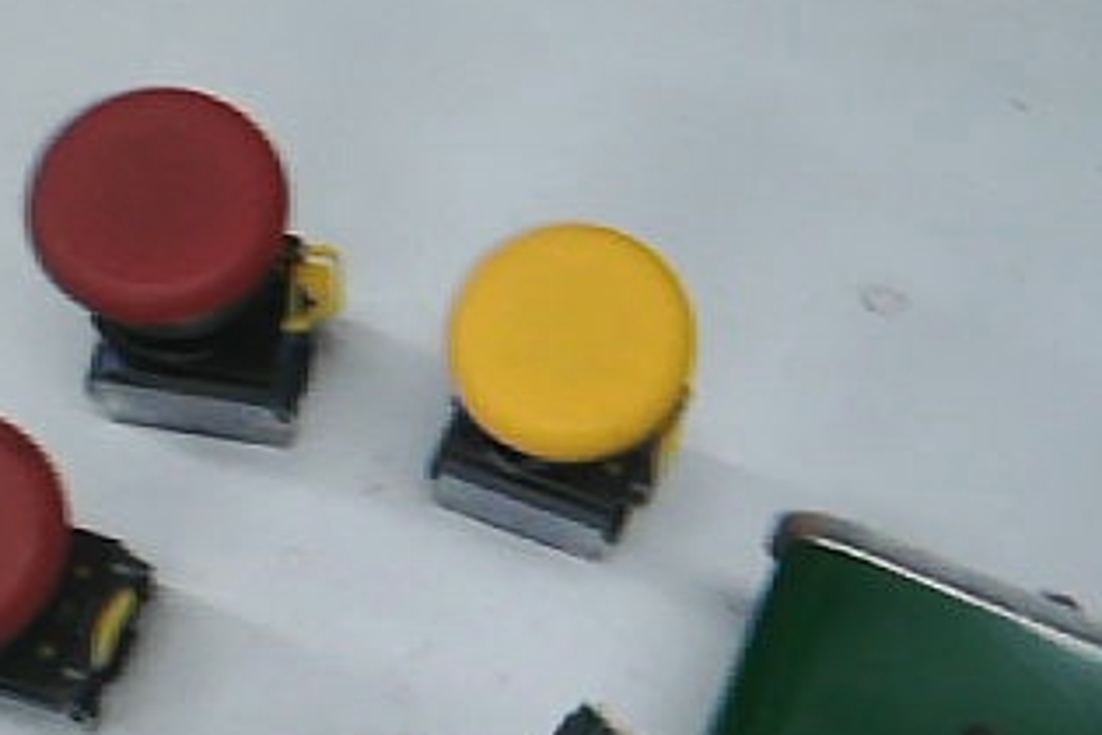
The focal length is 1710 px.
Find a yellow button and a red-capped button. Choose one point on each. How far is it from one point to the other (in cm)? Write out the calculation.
Yellow button: at (575, 320), depth ~ 25.8 cm
Red-capped button: at (155, 194), depth ~ 25.6 cm
Difference in the image plane ~ 6.5 cm
Depth difference = 25.8 - 25.6 = 0.2 cm
Distance = sqrt(difference in the image plane**2 + depth difference**2) = sqrt(6.5**2 + 0.2**2) = 6.5 cm
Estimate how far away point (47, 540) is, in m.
0.244
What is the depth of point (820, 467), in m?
0.336
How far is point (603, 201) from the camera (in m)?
0.346
